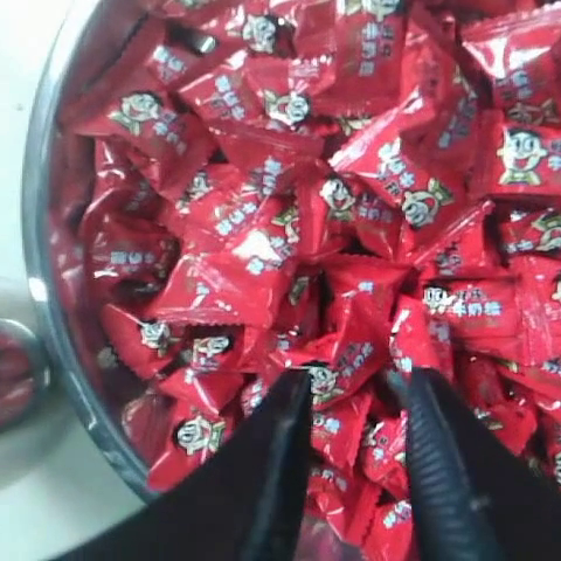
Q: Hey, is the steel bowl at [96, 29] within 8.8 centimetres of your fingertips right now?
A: no
